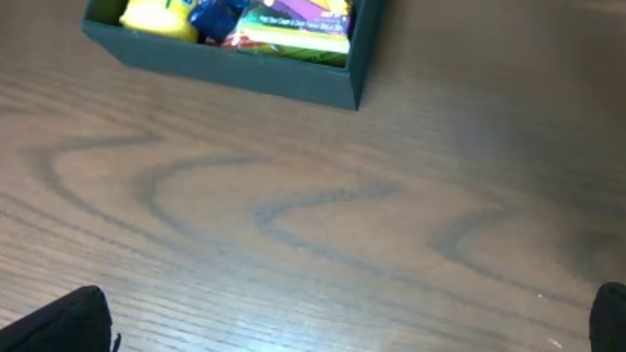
Of the two, the spot at (102, 151) and the spot at (574, 252), the farther is the spot at (102, 151).
The photo places the spot at (54, 112) at a depth of 16.7in.
The depth of the spot at (329, 86) is 13.7in.
The distance separating the spot at (329, 86) and the spot at (102, 151) is roughly 7.8in.
By my estimate, the spot at (70, 169) is 16.3in from the camera.
Comparing how far the spot at (514, 287) and the spot at (35, 19) are from the camera, the nearer is the spot at (514, 287).
